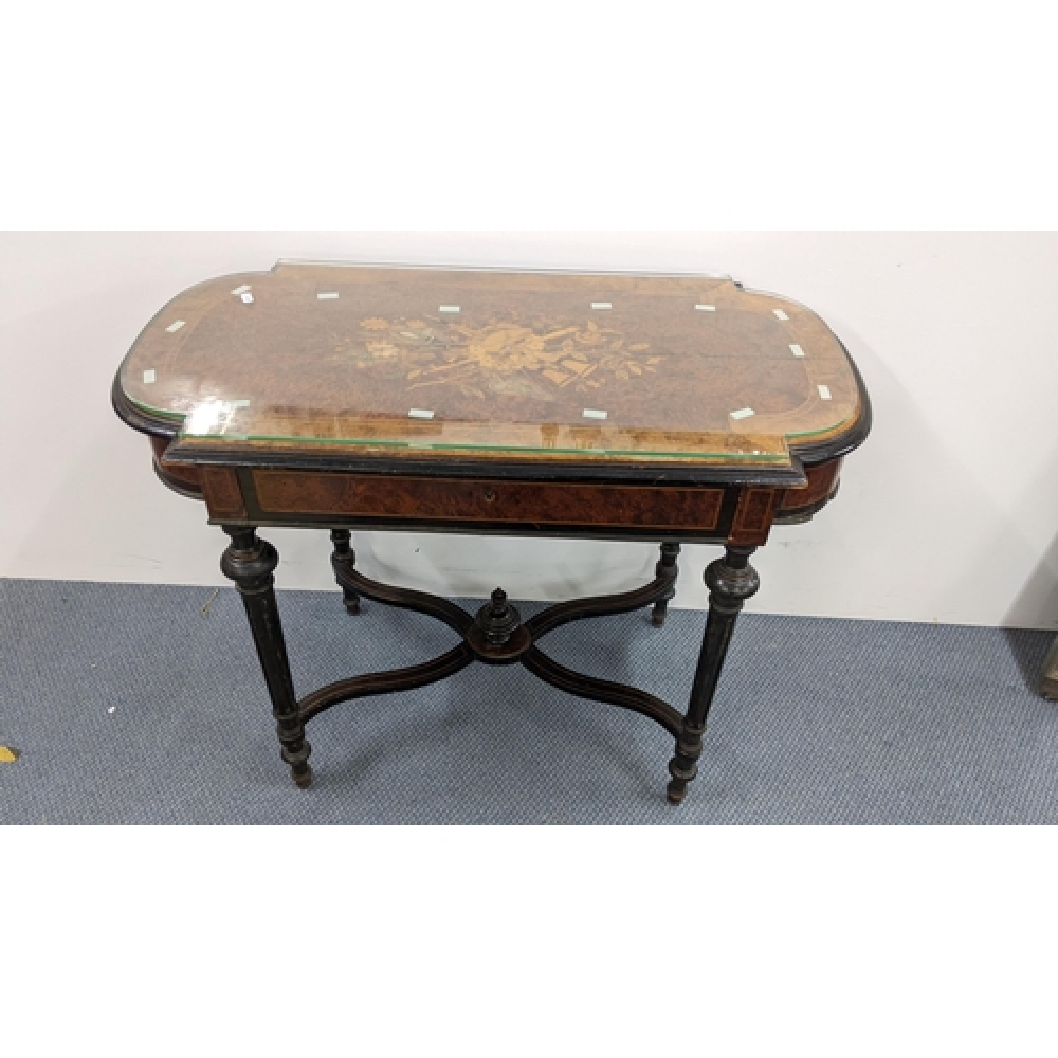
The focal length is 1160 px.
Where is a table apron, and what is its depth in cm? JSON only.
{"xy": [491, 506], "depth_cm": 162.0}
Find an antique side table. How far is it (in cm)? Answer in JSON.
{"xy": [494, 441], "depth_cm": 157.2}
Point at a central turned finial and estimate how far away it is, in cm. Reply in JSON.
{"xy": [498, 631], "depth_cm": 209.1}
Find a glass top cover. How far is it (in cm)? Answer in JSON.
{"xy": [494, 365], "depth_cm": 170.2}
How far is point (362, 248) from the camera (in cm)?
196.5
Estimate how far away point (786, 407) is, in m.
1.644
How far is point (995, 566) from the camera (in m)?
2.347
